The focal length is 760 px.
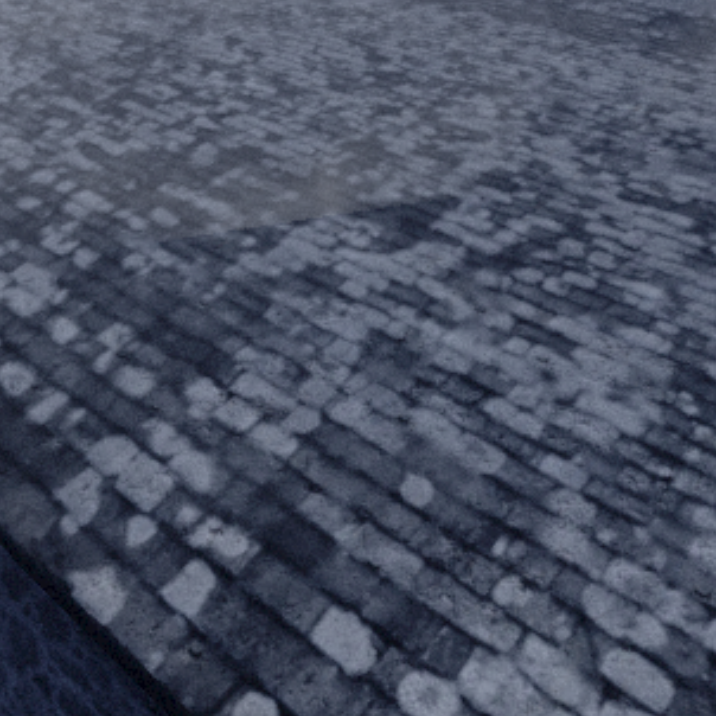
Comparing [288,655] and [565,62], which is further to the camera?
[565,62]

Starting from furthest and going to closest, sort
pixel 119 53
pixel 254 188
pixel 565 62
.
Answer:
1. pixel 119 53
2. pixel 565 62
3. pixel 254 188

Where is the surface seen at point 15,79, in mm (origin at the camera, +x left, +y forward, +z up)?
(4249, 8870, 3453)

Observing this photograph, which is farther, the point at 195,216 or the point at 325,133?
the point at 325,133

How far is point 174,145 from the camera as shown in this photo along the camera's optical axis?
24.9 ft

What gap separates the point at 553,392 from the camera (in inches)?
204

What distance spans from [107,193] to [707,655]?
5955mm

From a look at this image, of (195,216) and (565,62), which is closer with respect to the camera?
(195,216)

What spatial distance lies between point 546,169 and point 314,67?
126 inches

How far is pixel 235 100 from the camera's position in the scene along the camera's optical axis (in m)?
8.18

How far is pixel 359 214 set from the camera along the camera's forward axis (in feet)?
21.7

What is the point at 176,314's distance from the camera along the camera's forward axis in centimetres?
583

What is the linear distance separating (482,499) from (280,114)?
4.96 metres

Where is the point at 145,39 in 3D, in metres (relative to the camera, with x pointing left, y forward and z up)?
(2.78, 9.49, 4.15)

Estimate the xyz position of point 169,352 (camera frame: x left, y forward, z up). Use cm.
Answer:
(143, 558, 5)

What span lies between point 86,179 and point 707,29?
687 centimetres

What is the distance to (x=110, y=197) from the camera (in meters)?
6.98

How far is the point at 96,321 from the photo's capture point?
19.1 feet

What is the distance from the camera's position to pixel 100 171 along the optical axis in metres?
7.30

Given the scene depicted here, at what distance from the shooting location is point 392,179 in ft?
22.9

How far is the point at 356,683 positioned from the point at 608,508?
1772 mm

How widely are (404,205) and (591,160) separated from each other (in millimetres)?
1778

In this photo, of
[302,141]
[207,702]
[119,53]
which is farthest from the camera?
[119,53]
